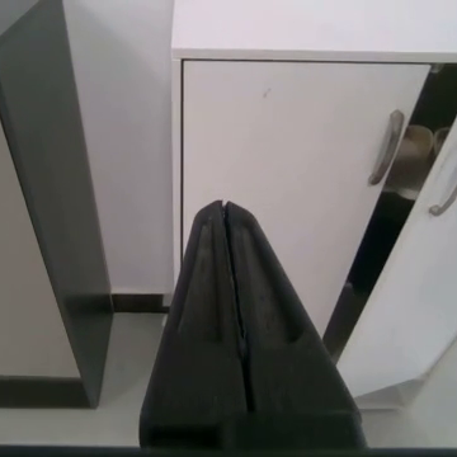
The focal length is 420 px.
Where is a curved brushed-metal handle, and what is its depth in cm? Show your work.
Location: (396, 118)
Edges: (376, 184), (400, 110)
Apparent size = sqrt((400 - 376)**2 + (184 - 110)**2) = 78 px
Actual size ~ 7.9 cm
Depth = focal length * actual size / apparent size = 420 * 7.9 / 78 = 42.5 cm
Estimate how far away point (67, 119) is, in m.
0.576
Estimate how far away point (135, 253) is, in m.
0.839
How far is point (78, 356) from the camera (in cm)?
66.4
